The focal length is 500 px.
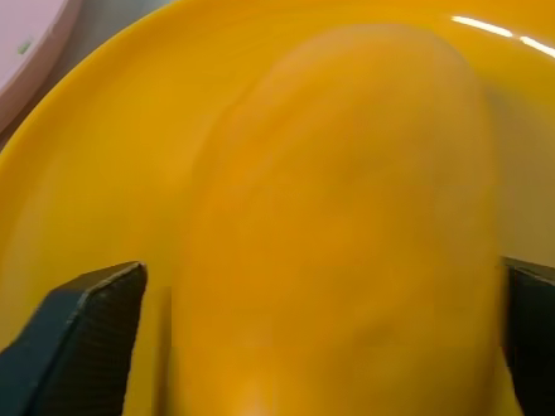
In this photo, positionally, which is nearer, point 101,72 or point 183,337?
point 183,337

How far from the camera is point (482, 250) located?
82mm

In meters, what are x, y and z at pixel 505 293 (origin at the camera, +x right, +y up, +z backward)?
(0.039, -0.015, -0.086)

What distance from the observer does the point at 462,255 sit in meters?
0.078

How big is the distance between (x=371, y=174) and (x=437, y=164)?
0.012 m

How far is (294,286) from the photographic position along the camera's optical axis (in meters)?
0.073

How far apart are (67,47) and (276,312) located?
0.421 feet

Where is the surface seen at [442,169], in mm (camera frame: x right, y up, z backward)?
(27, 6, -82)

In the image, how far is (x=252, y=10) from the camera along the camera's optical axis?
5.83 inches

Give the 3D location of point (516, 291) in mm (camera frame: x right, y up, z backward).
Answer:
(40, -14, -83)

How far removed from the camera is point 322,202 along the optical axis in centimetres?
7.7

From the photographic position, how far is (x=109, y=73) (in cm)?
13.7

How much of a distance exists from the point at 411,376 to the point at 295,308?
1.9cm

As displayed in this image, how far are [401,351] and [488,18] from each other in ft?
0.373

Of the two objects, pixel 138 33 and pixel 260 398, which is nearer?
pixel 260 398

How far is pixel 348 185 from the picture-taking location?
0.077m

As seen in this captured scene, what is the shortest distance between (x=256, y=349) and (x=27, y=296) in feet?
0.225

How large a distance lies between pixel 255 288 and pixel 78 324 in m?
0.026

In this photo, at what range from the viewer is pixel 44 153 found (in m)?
0.126

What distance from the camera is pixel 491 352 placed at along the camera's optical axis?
7.9cm

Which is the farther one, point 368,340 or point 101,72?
point 101,72
